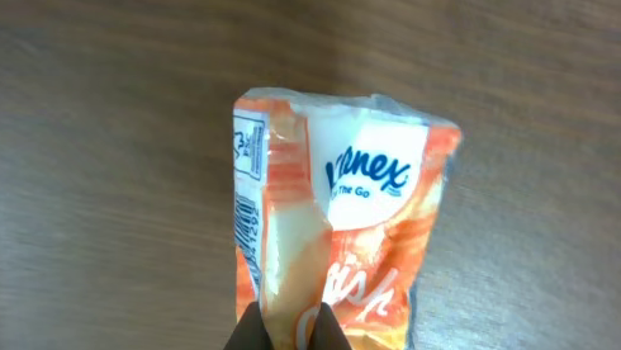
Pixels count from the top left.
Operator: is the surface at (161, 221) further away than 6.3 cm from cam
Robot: yes
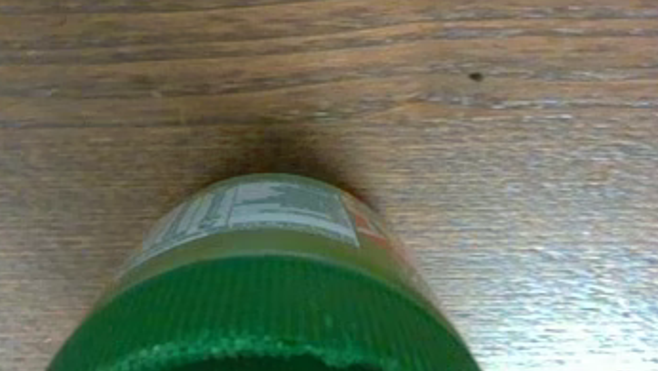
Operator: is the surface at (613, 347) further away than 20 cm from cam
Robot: no
